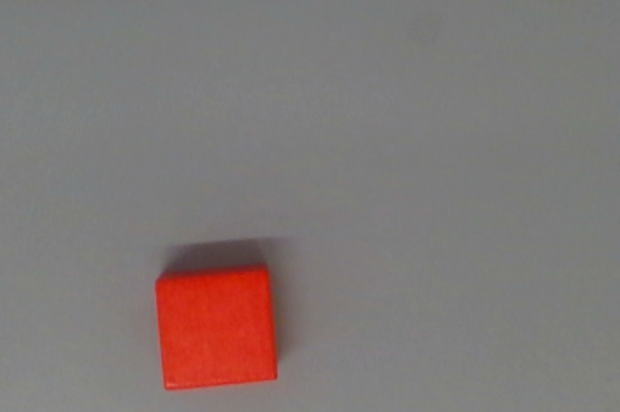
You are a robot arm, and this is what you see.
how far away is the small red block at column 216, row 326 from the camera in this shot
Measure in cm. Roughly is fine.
42
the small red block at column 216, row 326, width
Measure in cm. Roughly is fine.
4
